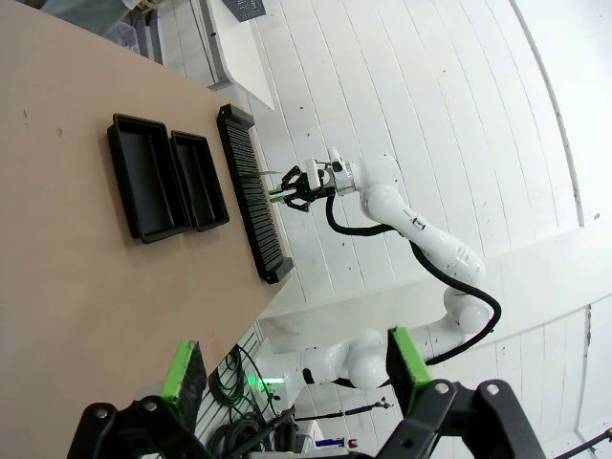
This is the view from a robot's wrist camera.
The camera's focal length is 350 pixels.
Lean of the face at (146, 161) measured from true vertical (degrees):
88°
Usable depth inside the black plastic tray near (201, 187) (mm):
25 mm
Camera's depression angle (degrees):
11°
